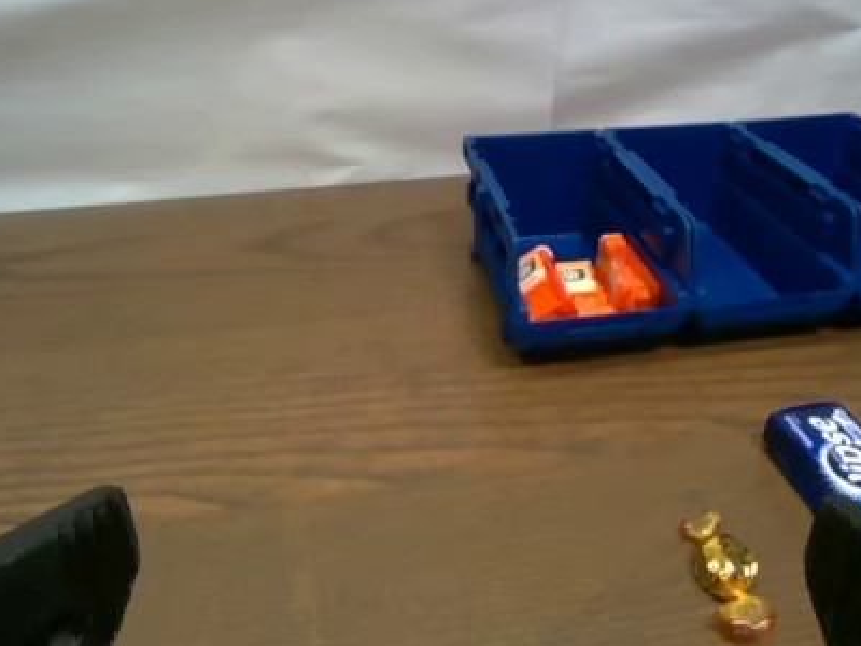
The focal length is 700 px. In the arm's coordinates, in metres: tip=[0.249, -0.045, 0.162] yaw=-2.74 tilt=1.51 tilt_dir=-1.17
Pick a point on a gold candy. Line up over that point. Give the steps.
Gold candy: at (724, 569)
Going straight down, the gripper lands: below the image
Offset right in the image ~ 0.098 m
Offset up in the image ~ 0.120 m
Image right, in the arm's axes = (cos(yaw), sin(yaw)) = (cos(-2.74), sin(-2.74)) = (-0.920, -0.391)
Image up, in the arm's axes = (-sin(yaw), cos(yaw)) = (0.391, -0.920)
Move = offset right * image right + offset up * image up = 0.098 * (-0.920, -0.391) + 0.120 * (0.391, -0.920) = (-0.043, -0.149) m
New position = tip + move = (0.249, -0.045) + (-0.043, -0.149) = (0.206, -0.194) m
Distance to move = sqrt((-0.043)**2 + (-0.149)**2) = 0.155 m
Lined up before moving (within 0.02 m)? 0.155 >= 0.02, so no
